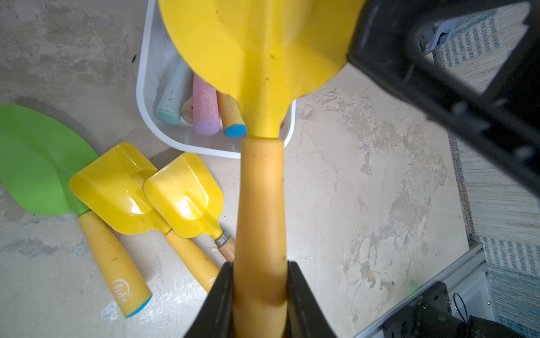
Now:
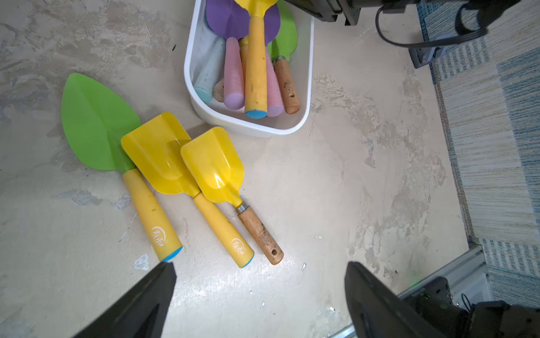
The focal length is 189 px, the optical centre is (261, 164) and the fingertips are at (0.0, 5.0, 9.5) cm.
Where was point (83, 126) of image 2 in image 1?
[23, 168]
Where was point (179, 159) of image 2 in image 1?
[144, 193]
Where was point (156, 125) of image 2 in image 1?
[113, 158]
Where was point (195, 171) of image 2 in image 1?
[164, 207]
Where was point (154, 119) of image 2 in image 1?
[110, 152]
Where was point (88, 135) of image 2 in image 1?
[30, 178]
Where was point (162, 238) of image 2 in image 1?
[125, 292]
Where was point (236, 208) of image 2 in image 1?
[215, 240]
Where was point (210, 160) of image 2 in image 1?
[182, 189]
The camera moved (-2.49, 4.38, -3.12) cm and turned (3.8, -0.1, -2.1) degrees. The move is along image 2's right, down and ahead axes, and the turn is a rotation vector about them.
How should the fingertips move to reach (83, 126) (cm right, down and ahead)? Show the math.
Match in image 1: (23, 168)
Lens distortion: small
Without the rotation = (23, 168) rotated by (-3.8, 0.1, 2.1) degrees = (23, 172)
Parallax in x = 23 − 83 = -60 px
Pixels from centre = 23 − 261 = -238 px
Depth = (focal length × move right − pixels from centre × move ahead) ÷ parallax = (189 × (-2.49) − (-238) × (-3.12)) ÷ (-60) = (-470.61 − 742.56) ÷ (-60) = -1213.17 ÷ (-60) = 20.2 cm
Right of the camera ≈ -19.0 cm
Down from the camera ≈ -3.7 cm
From the fingertips = (right, down, depth) − fingertips = (-19.0, -3.7, 20.2) − (0.0, 5.0, 9.5) = (-19.0, -8.7, 10.7) cm
Between the fingers? no
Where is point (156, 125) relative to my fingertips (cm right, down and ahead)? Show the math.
Match in image 1: (113, 158)
Lens distortion: small
Without the rotation = (113, 158) rotated by (-3.8, 0.1, 2.1) degrees = (114, 165)
Parallax in x = 114 − 156 = -42 px
Pixels from centre = 114 − 261 = -147 px
Depth = (focal length × move right − pixels from centre × move ahead) ÷ parallax = (189 × (-2.49) − (-147) × (-3.12)) ÷ (-42) = (-470.61 − 458.64) ÷ (-42) = -929.25 ÷ (-42) = 22.1 cm
Right of the camera ≈ -12.2 cm
Down from the camera ≈ -4.2 cm
From the fingertips = (right, down, depth) − fingertips = (-12.2, -4.2, 22.1) − (0.0, 5.0, 9.5) = (-12.2, -9.2, 12.6) cm
Between the fingers? no
